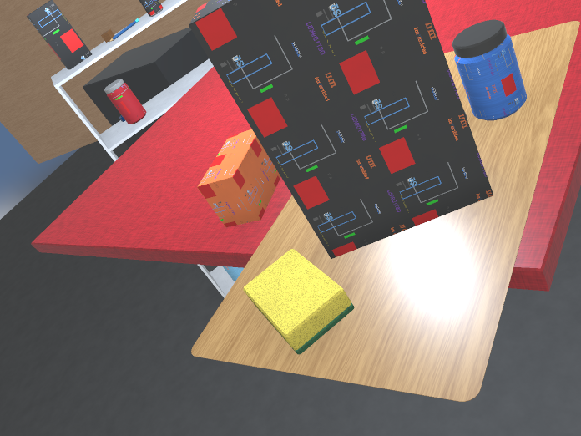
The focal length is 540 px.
Prompt: distance from camera to the sponge seen at (298, 300)?
A. 21.4 inches
B. 6.3 inches
C. 39.3 inches
D. 11.6 inches
Response: A

Prompt: what is distance between the sponge seen at (298, 300) and the jar seen at (489, 70)
A. 4.8 inches
B. 8.1 inches
C. 22.6 inches
D. 13.5 inches
Response: D

Prompt: I'm trying to tell which is farther from the camera, the box seen at (347, 101) or the surface at (256, 185).
A. the box seen at (347, 101)
B. the surface at (256, 185)
Response: B

Prompt: Give me the direct distance from the surface at (542, 327) to the surface at (458, 86).
A. 34.8 inches
B. 154.7 inches
C. 73.3 inches
D. 16.5 inches
Response: A

Prompt: Which is closest to the camera between the surface at (239, 47) and the jar seen at (489, 70)?
A. the jar seen at (489, 70)
B. the surface at (239, 47)
Response: B

